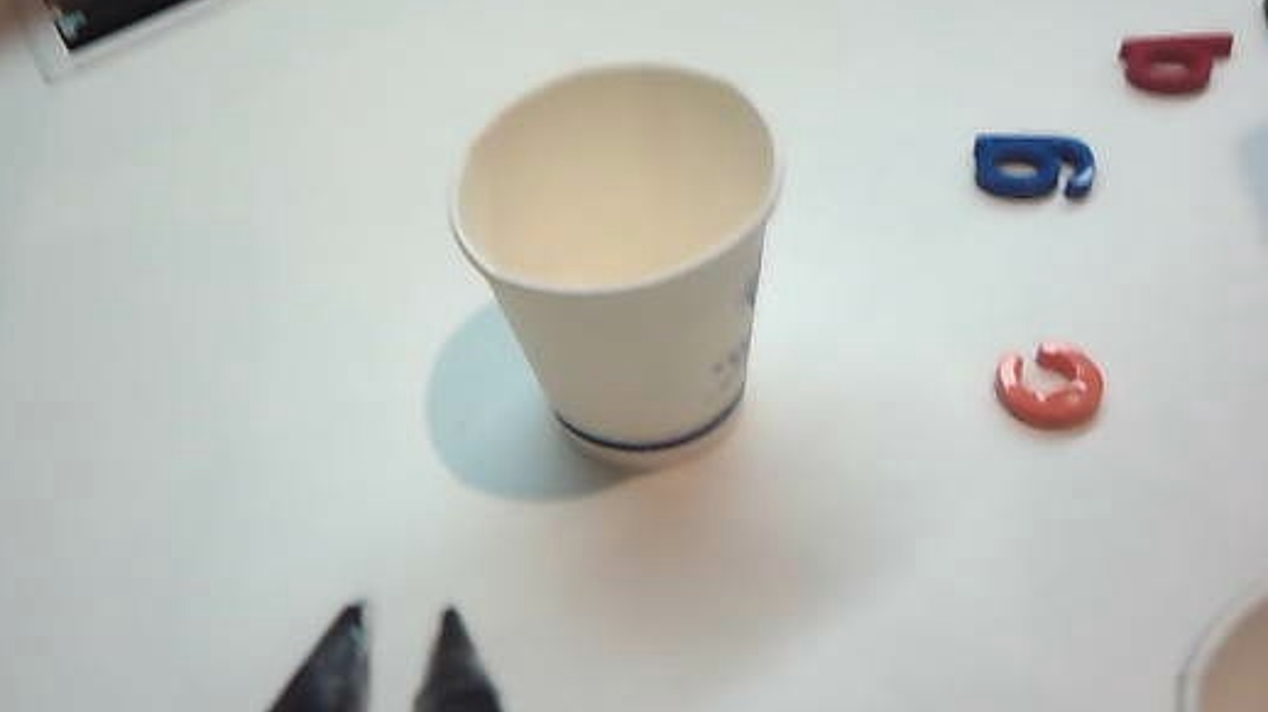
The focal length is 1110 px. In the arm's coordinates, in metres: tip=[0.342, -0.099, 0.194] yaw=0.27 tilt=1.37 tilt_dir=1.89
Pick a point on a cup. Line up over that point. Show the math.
Cup: pixel (620, 255)
Spot straight below the gripper: below the picture
Error right in the picture ≈ 0.008 m
Error up in the picture ≈ 0.168 m
Picture right, in the arm's axes = (cos(yaw), sin(yaw)) = (cos(0.27), sin(0.27)) = (0.964, 0.267)
Picture up, in the arm's axes = (-sin(yaw), cos(yaw)) = (-0.267, 0.964)
Move = error right × picture right + error up × picture up = 0.008 × (0.964, 0.267) + 0.168 × (-0.267, 0.964) = (-0.037, 0.164) m
New position = tip + move = (0.342, -0.099) + (-0.037, 0.164) = (0.305, 0.065) m
Length of the move = √((-0.037)² + 0.164²) = 0.168 m
Lined up before the move (within 0.02 m)? 0.168 ≥ 0.02, so no
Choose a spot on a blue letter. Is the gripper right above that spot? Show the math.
Blue letter: pixel (1031, 165)
Spot straight below the gripper: below the picture
Error right in the picture ≈ 0.128 m
Error up in the picture ≈ 0.214 m
Picture right, in the arm's axes = (cos(yaw), sin(yaw)) = (cos(0.27), sin(0.27)) = (0.964, 0.267)
Picture up, in the arm's axes = (-sin(yaw), cos(yaw)) = (-0.267, 0.964)
Move = error right × picture right + error up × picture up = 0.128 × (0.964, 0.267) + 0.214 × (-0.267, 0.964) = (0.066, 0.240) m
New position = tip + move = (0.342, -0.099) + (0.066, 0.240) = (0.408, 0.141) m
Length of the move = √(0.066² + 0.240²) = 0.249 m
Lined up (within 0.02 m)? 0.249 ≥ 0.02, so no
